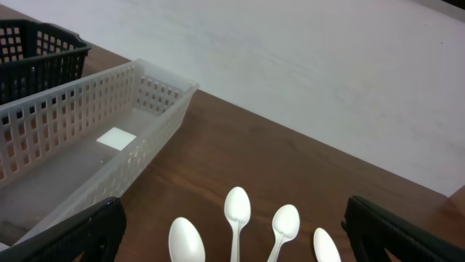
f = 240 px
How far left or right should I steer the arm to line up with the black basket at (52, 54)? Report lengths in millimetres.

left by 256 mm

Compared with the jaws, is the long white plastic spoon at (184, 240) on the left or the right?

left

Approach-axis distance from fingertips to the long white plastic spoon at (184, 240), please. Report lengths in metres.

0.111 m

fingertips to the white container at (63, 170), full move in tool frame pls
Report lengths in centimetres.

left by 20.4 cm, then down by 9.1 cm, then forward by 16.4 cm

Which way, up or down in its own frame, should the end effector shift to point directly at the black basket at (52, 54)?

up

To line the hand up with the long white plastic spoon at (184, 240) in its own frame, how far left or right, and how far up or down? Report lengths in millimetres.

left by 50 mm, then down by 145 mm

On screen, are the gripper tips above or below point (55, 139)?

below

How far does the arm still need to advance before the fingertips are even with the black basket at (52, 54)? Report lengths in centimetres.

27.5 cm

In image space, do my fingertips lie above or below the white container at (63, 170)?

below

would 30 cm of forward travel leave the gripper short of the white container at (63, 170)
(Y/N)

N

